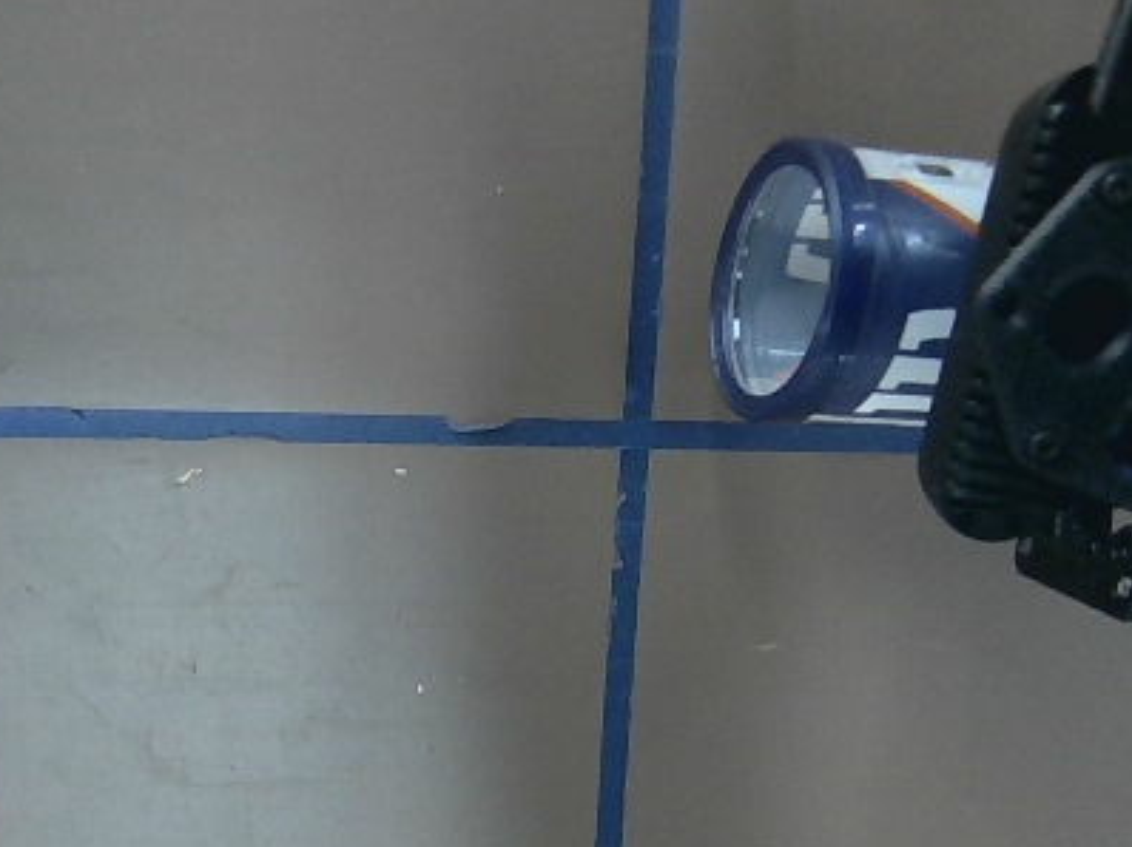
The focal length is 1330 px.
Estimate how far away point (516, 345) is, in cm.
43.8
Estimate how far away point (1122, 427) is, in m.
0.245
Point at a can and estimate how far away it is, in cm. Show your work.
Position in the image: (843, 262)
Edge pixels: (827, 418), (862, 150)
Apparent size = √((862 - 827)² + (418 - 150)²) = 270 px
Physical size ≈ 7.1 cm
Distance = focal length × physical size / apparent size = 1330 × 7.1 / 270 = 35.0 cm
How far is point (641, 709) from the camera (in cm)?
46.8
